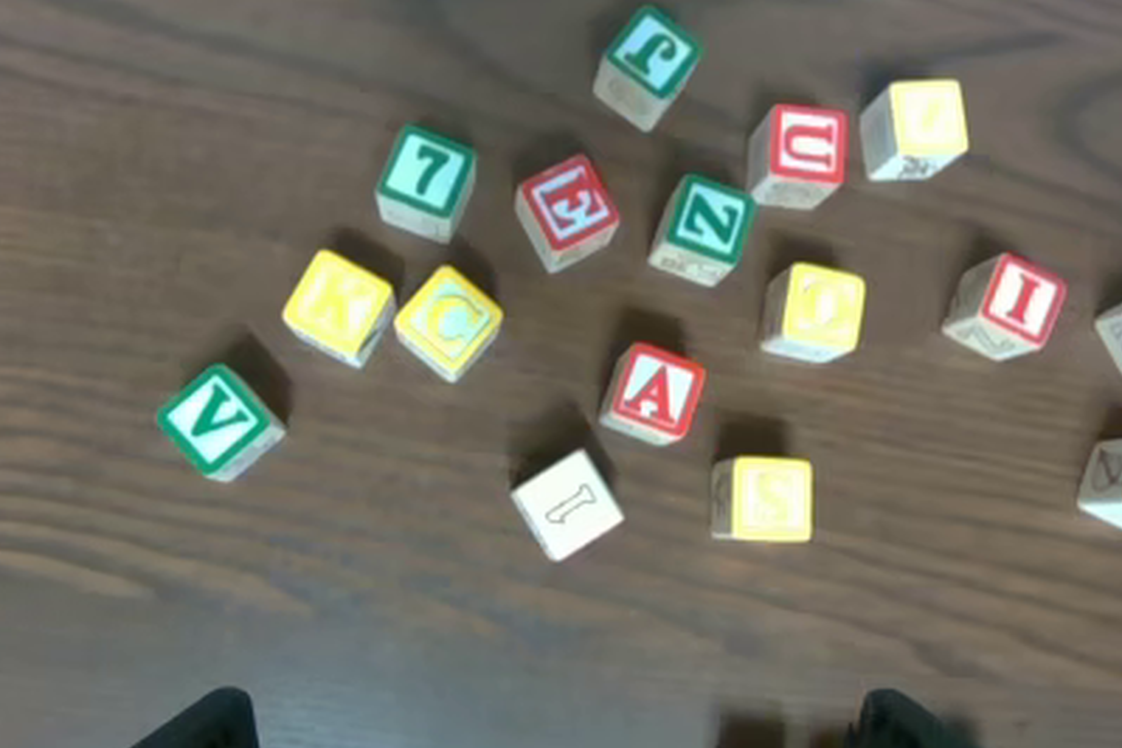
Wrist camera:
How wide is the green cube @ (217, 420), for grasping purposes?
about 3.2 cm
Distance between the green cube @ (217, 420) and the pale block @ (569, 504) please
about 12.8 cm
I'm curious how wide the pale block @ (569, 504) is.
about 3.1 cm
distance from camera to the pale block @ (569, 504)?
about 33.1 cm
